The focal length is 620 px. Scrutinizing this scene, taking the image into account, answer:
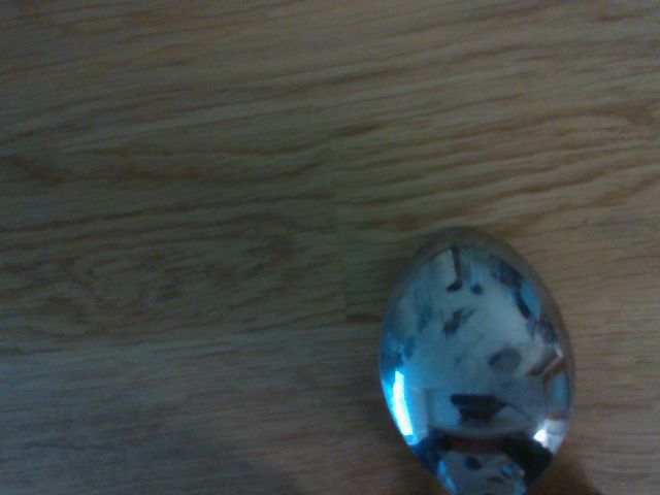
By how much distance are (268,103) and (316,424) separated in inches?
3.16

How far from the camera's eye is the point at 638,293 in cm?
15.2

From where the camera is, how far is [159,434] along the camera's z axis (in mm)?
148

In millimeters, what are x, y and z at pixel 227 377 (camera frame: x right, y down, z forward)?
(-25, 33, 150)

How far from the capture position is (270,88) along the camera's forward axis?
16.0cm

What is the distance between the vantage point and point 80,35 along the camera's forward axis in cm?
16.3

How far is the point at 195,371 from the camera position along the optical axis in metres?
0.150

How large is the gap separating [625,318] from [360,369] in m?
0.065

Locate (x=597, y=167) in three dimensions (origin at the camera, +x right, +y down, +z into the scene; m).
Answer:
(0.066, -0.018, 0.157)

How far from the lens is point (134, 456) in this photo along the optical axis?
0.484 feet

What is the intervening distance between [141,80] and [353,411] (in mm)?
98

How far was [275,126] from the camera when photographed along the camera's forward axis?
0.159 m

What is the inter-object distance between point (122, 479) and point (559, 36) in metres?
0.153

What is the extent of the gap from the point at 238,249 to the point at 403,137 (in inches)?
1.97

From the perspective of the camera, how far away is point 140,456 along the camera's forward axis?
147mm

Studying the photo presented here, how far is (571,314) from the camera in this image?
151 mm

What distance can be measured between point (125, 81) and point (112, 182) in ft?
0.086

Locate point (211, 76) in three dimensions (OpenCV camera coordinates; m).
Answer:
(-0.031, -0.042, 0.161)
